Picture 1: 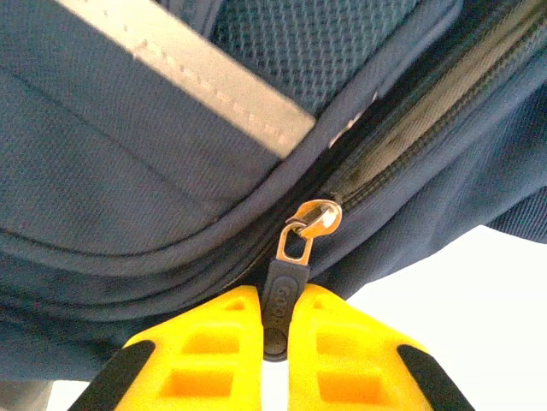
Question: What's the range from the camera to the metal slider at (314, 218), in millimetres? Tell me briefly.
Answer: The depth is 80 mm.

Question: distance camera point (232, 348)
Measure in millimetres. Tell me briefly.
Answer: I'd estimate 73 mm.

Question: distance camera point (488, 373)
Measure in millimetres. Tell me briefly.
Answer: It's 165 mm away.

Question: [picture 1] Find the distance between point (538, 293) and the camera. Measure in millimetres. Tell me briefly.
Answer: 152 mm, roughly.

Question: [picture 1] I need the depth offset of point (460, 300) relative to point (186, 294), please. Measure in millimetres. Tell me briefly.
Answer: Approximately 53 mm.

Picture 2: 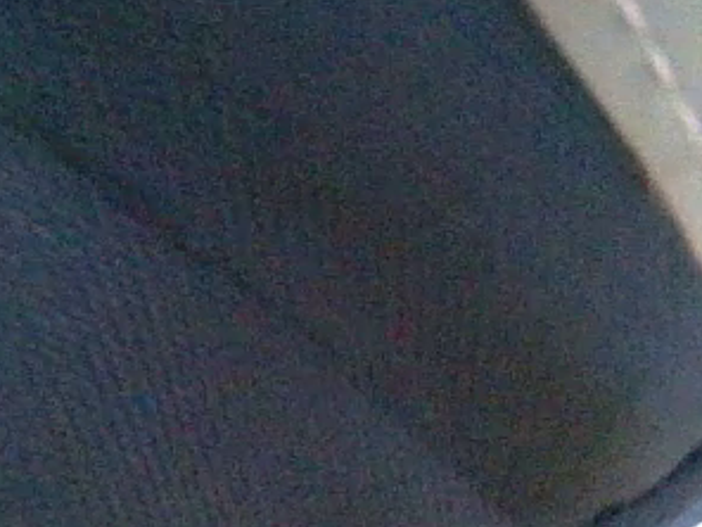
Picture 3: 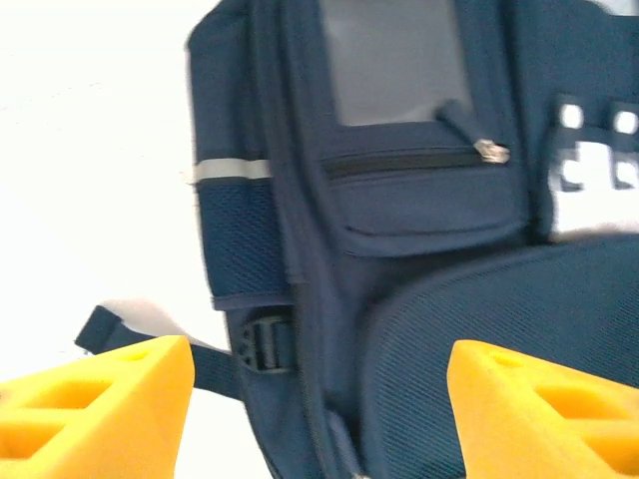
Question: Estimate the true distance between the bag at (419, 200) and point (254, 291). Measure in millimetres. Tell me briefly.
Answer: Around 102 mm, point to point.

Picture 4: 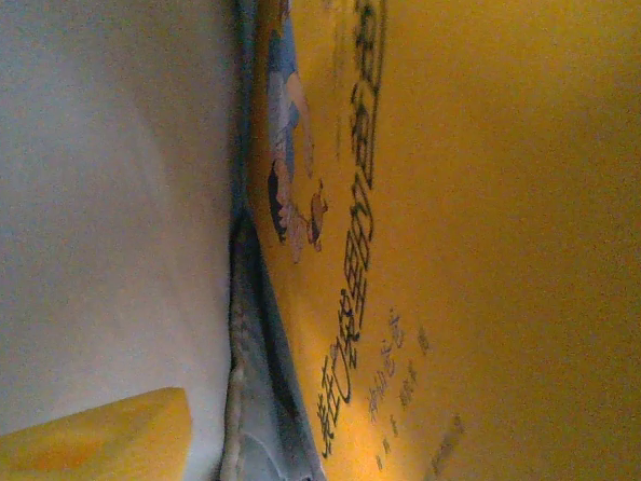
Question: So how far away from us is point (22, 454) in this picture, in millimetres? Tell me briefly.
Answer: Estimated at 64 mm.

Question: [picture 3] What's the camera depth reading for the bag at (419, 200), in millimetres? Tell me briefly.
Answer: I'd say 201 mm.

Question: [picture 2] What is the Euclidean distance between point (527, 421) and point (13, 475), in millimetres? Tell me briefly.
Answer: It's about 37 mm.

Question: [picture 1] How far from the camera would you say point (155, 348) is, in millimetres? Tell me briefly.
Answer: 64 mm.

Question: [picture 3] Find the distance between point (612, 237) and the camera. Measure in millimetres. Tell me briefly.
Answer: The depth is 243 mm.

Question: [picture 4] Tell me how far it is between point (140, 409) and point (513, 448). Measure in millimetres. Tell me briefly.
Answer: Somewhere around 66 mm.

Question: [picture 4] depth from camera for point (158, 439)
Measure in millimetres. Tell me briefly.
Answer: Approximately 77 mm.

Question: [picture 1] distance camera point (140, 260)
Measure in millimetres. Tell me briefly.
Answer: 87 mm from the camera.

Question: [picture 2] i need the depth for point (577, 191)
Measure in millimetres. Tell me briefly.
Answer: Roughly 65 mm.

